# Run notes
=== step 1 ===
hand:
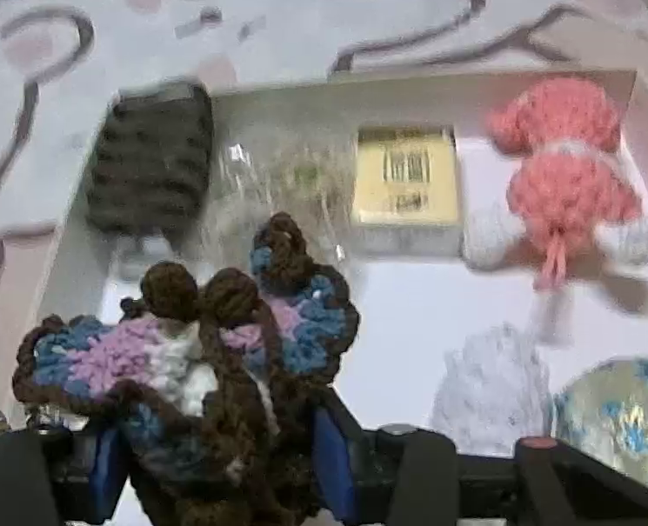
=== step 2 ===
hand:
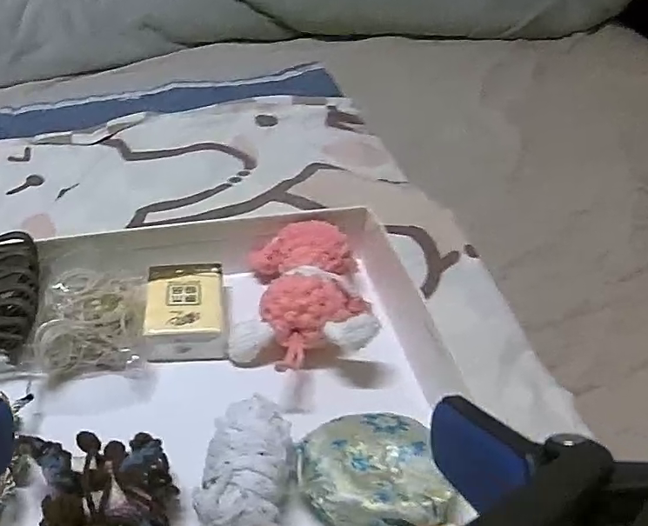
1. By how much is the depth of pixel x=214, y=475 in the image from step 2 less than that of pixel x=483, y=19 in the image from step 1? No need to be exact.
12 centimeters
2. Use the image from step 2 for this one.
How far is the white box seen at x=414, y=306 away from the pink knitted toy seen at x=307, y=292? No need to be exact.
7 centimeters
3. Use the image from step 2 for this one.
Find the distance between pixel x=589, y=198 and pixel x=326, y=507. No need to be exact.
47 centimeters
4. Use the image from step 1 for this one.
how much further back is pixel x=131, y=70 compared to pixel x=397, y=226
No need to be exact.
13 centimeters
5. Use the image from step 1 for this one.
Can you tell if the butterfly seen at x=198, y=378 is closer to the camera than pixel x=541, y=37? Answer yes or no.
Yes
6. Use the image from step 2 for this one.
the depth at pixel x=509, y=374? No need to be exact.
43 centimeters
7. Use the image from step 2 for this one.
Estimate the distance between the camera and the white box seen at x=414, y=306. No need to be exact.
43 centimeters
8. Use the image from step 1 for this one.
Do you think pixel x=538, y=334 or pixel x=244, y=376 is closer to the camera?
Pixel x=244, y=376
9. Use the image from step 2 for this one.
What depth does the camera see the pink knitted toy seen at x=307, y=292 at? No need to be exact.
41 centimeters
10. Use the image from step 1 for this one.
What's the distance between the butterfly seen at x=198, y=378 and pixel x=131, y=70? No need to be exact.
38 centimeters
